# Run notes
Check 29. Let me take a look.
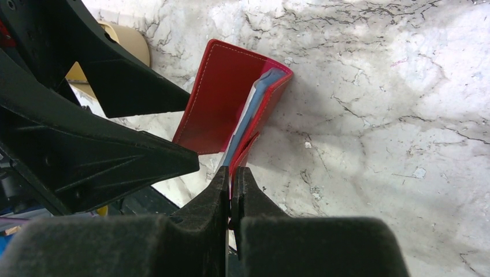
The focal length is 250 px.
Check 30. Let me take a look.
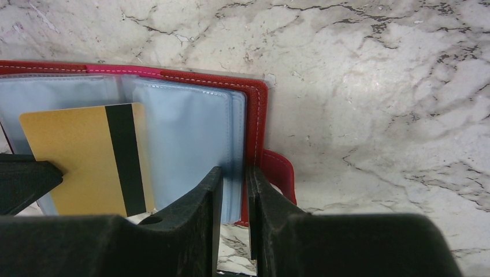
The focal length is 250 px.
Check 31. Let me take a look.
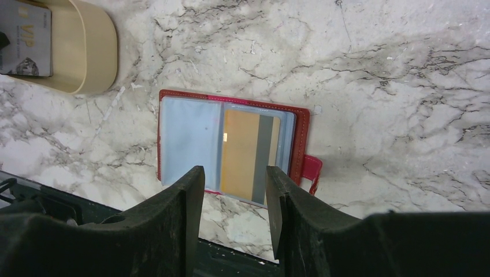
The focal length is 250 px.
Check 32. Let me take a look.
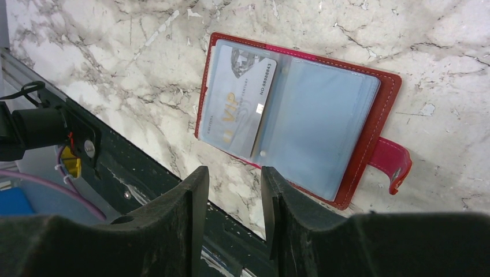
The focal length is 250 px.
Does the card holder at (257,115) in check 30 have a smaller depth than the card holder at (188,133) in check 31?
yes

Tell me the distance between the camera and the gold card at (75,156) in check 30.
approximately 135 mm

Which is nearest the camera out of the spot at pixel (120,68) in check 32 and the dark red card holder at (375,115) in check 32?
the dark red card holder at (375,115) in check 32

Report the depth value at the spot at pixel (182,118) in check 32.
approximately 272 mm

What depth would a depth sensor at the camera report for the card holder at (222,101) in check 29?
approximately 202 mm

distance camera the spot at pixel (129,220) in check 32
approximately 71 mm

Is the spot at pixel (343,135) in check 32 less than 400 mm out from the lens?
yes

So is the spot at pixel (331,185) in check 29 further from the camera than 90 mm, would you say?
yes

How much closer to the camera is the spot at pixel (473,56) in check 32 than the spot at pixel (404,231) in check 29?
46 mm

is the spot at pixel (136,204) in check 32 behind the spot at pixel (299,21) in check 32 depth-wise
yes

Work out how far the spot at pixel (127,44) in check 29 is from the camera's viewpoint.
approximately 289 mm

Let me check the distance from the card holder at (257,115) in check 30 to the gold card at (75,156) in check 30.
approximately 101 mm

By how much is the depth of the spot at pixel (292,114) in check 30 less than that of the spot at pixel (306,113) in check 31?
82 mm

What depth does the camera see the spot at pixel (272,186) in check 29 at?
approximately 245 mm

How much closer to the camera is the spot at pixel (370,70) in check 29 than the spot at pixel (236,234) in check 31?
98 mm

